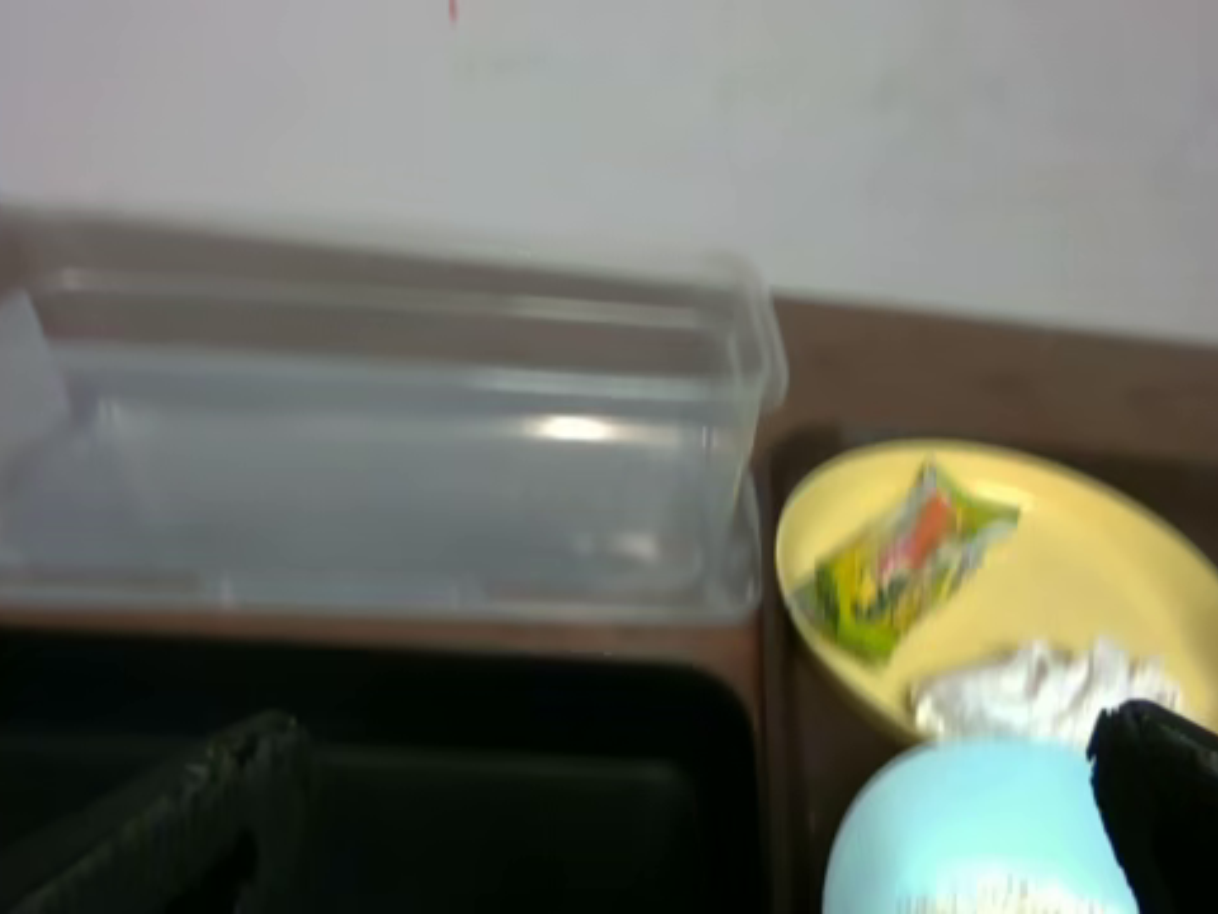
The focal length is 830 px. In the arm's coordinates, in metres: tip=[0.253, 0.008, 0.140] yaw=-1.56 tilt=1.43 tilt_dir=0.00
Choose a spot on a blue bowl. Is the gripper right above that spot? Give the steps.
Blue bowl: pixel (978, 811)
Where the gripper would land: below the picture
Error right in the picture ~ 0.097 m
Error up in the picture ~ 0.082 m
Picture right, in the arm's axes = (cos(yaw), sin(yaw)) = (cos(-1.56), sin(-1.56)) = (0.011, -1.000)
Picture up, in the arm's axes = (-sin(yaw), cos(yaw)) = (1.000, 0.011)
Move = error right * picture right + error up * picture up = 0.097 * (0.011, -1.000) + 0.082 * (1.000, 0.011) = (0.083, -0.096) m
Target = tip + move = (0.253, 0.008) + (0.083, -0.096) = (0.336, -0.088) m
Distance to move = sqrt(0.083**2 + (-0.096)**2) = 0.127 m
Lined up (within 0.02 m)? 0.127 >= 0.02, so no
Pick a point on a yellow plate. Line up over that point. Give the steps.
Yellow plate: pixel (1094, 572)
Where the gripper would land: below the picture
Error right in the picture ~ 0.192 m
Error up in the picture ~ 0.216 m
Picture right, in the arm's axes = (cos(yaw), sin(yaw)) = (cos(-1.56), sin(-1.56)) = (0.011, -1.000)
Picture up, in the arm's axes = (-sin(yaw), cos(yaw)) = (1.000, 0.011)
Move = error right * picture right + error up * picture up = 0.192 * (0.011, -1.000) + 0.216 * (1.000, 0.011) = (0.218, -0.190) m
Target = tip + move = (0.253, 0.008) + (0.218, -0.190) = (0.471, -0.182) m
Distance to move = sqrt(0.218**2 + (-0.190)**2) = 0.289 m
Lined up already (within 0.02 m)? 0.289 >= 0.02, so no
